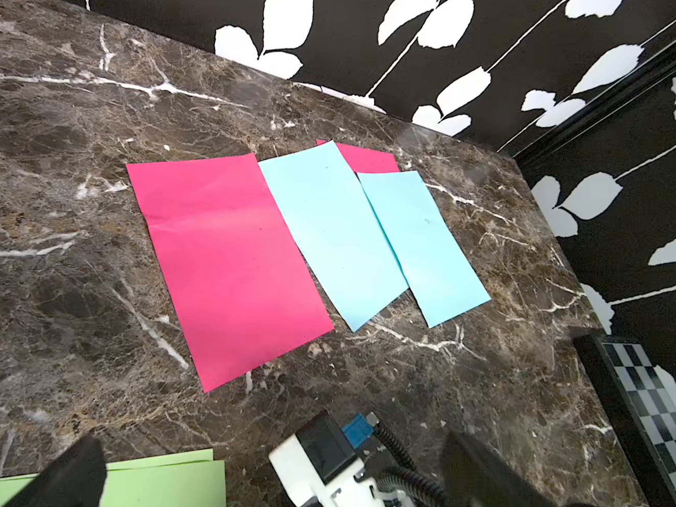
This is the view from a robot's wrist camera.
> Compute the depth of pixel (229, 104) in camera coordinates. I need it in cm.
It's roughly 41.7 cm from the lens.
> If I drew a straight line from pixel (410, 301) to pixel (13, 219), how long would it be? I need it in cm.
I'd say 40.9 cm.
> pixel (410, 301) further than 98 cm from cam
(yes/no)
no
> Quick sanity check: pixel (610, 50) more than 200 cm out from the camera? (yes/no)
no
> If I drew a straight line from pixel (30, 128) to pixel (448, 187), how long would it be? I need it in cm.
approx 58.6 cm
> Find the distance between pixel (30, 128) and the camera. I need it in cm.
Around 25.7 cm.
